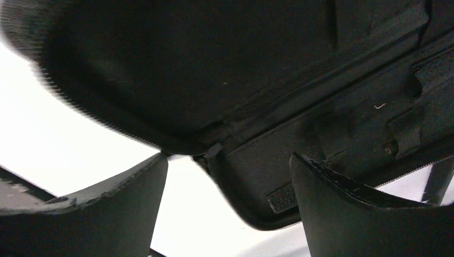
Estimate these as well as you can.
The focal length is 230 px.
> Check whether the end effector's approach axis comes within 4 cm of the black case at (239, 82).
nope
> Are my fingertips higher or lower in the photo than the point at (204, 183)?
higher
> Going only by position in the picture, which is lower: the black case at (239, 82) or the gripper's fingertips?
the gripper's fingertips
